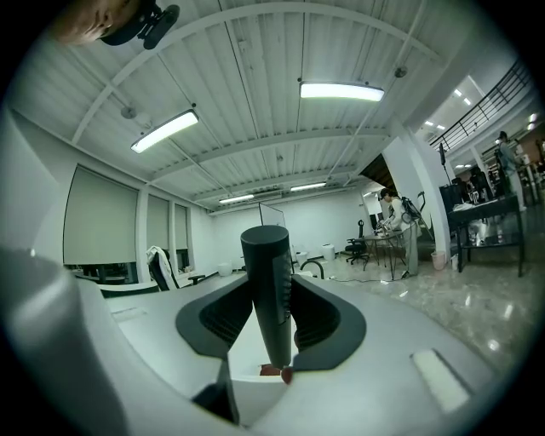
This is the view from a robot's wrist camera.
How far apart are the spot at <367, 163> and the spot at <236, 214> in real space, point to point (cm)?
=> Around 499.9 centimeters, point to point.
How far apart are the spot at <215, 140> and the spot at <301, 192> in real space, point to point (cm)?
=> Around 369.4 centimeters, point to point.
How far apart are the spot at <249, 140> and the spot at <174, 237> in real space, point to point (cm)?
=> Around 324.6 centimeters, point to point.
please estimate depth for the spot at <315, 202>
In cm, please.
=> Its depth is about 508.3 centimeters.
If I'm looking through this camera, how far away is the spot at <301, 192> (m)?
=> About 4.998 meters.
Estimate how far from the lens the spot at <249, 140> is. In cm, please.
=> Maybe 220.3 centimeters.
